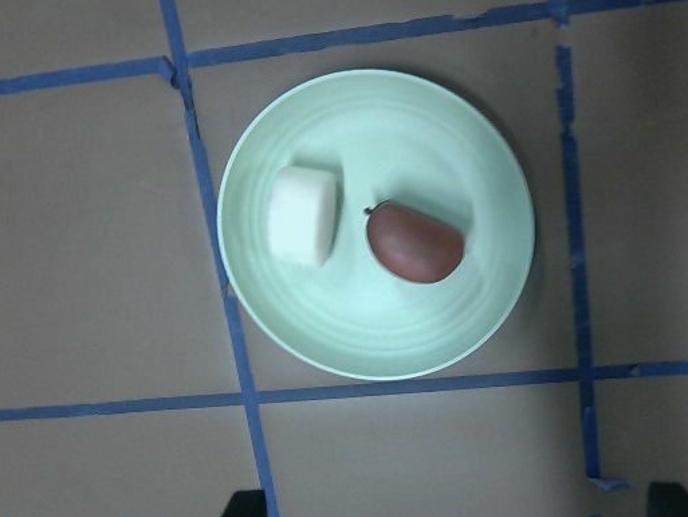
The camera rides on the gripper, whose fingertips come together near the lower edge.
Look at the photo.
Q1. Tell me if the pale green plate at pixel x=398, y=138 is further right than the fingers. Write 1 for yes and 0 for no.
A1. 0

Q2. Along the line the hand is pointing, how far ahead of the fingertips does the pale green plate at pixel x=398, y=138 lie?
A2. 8.0 inches.

